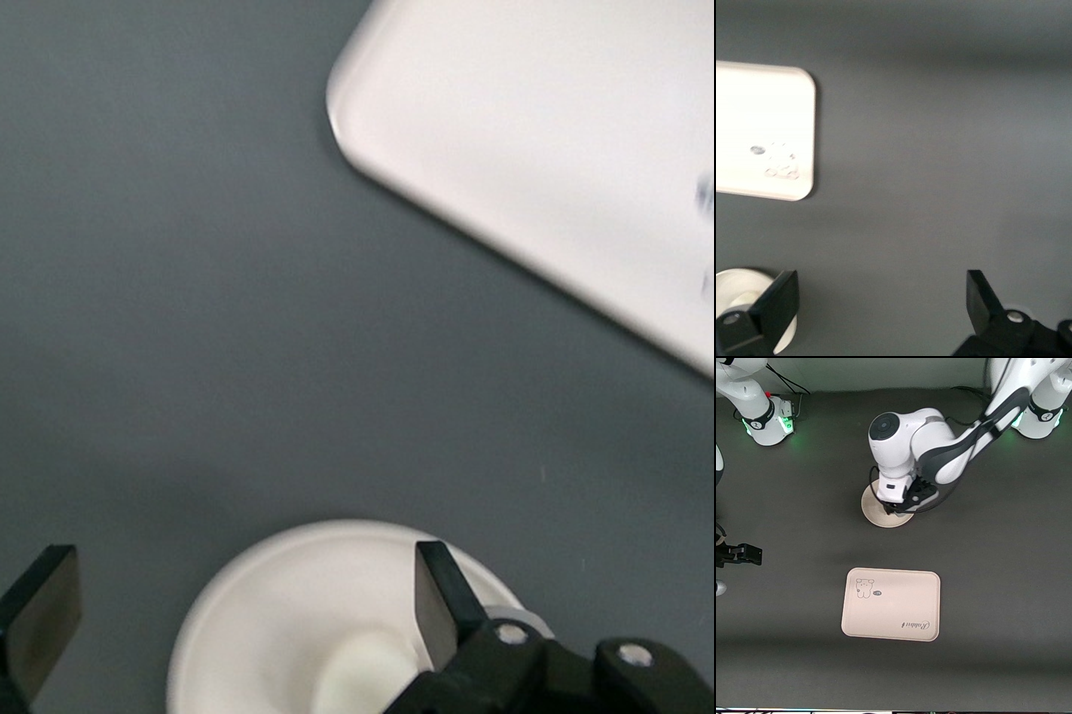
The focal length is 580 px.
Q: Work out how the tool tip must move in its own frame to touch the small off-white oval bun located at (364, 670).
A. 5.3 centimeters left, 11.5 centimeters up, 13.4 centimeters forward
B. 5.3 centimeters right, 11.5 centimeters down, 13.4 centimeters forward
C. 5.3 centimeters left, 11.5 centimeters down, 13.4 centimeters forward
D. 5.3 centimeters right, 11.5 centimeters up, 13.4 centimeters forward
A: B.
